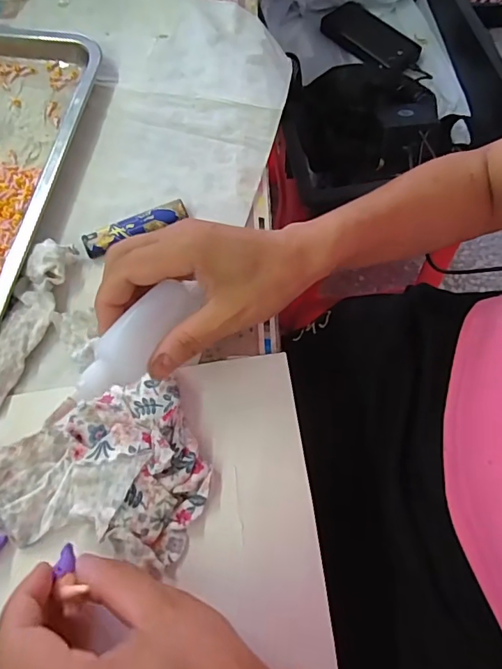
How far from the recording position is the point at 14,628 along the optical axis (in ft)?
0.760

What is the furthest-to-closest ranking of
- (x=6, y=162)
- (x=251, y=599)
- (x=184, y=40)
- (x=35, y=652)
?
(x=184, y=40), (x=6, y=162), (x=251, y=599), (x=35, y=652)

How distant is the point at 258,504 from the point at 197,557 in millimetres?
44

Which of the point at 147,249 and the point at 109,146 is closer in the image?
the point at 147,249

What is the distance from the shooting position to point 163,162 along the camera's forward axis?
15.14 inches

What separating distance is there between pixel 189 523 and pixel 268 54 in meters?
0.399

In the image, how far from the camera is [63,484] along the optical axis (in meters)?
0.307

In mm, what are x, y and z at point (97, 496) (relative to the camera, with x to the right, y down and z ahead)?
(-89, 90, 298)

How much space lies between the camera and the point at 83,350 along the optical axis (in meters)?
0.333

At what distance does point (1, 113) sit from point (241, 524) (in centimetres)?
38.6

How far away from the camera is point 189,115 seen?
39.8cm

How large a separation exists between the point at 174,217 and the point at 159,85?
0.147 metres

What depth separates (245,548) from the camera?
11.99 inches

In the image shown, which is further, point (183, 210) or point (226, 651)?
point (183, 210)

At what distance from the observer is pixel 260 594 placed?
299mm

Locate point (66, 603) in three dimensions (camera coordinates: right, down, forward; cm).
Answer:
(-9.2, 13.0, 26.6)

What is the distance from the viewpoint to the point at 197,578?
29.8cm

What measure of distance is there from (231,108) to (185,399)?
24.9 cm

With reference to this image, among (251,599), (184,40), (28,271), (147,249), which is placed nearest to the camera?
(147,249)

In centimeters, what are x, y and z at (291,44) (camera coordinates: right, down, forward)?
(6.4, -46.0, 70.1)

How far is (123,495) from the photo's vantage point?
0.962 ft

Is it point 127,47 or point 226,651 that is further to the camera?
point 127,47

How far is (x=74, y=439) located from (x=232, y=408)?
3.86 inches
